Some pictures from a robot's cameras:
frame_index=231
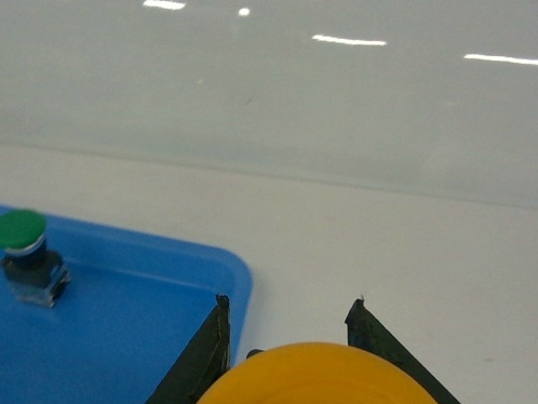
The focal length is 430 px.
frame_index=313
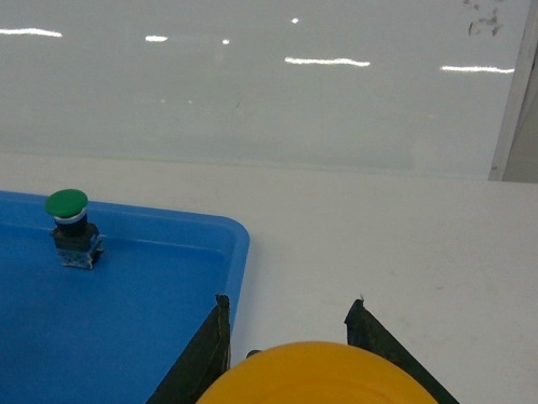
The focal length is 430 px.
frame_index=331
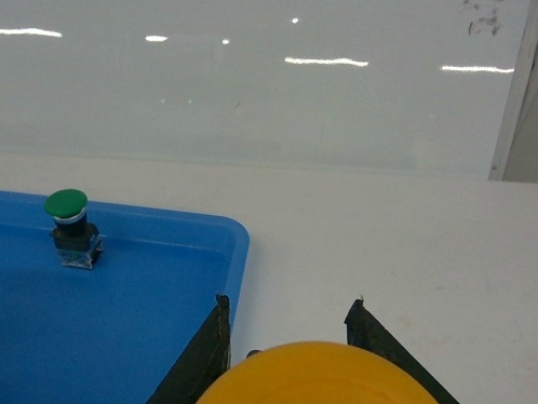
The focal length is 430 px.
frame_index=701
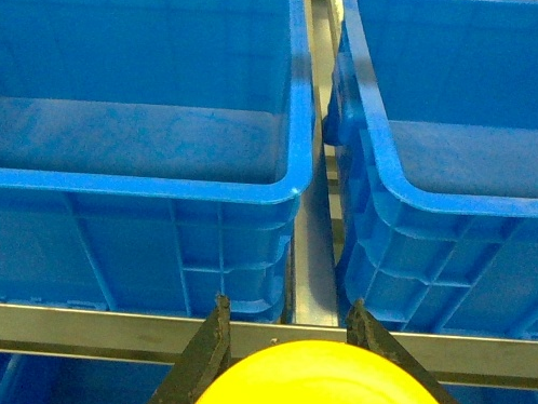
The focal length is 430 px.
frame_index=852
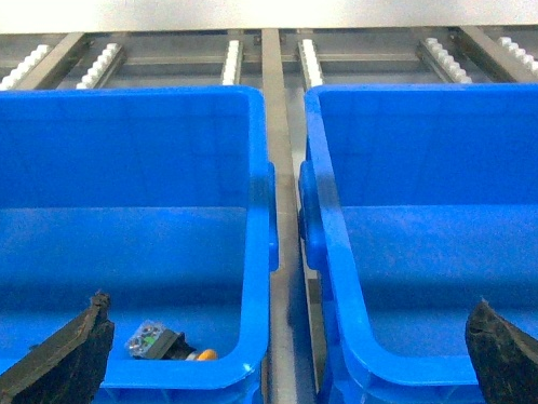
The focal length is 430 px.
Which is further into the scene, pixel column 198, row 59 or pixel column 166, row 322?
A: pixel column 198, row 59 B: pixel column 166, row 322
A
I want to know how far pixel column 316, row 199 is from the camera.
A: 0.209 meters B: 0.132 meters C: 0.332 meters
C
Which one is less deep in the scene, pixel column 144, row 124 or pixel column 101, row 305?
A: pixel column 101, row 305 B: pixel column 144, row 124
A
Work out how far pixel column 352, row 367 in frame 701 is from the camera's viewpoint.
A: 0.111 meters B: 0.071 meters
B
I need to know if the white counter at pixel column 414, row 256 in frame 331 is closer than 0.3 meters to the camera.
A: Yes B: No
B
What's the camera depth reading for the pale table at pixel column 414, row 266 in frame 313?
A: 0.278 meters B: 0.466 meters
B
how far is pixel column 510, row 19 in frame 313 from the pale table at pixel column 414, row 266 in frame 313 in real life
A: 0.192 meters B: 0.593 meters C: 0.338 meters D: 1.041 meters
C
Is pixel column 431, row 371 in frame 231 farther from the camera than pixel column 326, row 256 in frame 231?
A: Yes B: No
B
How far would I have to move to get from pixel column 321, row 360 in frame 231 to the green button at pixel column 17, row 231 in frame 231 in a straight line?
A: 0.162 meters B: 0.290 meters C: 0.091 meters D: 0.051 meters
B
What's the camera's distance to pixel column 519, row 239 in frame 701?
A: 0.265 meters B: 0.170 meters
A
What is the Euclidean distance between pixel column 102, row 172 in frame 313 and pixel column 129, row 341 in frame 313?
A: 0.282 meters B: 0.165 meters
A
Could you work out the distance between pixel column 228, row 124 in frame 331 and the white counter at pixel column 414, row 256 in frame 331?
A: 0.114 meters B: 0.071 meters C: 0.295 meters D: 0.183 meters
C
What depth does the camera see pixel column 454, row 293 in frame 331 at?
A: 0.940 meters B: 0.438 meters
B
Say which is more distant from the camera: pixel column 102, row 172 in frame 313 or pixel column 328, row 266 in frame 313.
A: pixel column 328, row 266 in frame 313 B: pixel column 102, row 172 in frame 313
B
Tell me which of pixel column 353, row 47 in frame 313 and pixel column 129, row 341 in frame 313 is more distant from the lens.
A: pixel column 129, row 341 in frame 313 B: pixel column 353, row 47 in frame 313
B
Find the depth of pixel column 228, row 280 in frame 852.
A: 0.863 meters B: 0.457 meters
B
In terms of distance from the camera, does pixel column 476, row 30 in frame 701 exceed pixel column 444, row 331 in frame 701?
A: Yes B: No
A
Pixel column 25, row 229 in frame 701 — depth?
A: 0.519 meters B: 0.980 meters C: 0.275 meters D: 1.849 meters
C
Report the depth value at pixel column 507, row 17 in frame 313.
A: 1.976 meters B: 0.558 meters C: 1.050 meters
B
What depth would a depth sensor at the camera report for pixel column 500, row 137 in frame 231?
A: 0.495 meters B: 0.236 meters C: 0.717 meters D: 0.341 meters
A
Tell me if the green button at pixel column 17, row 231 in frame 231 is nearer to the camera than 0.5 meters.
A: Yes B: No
A
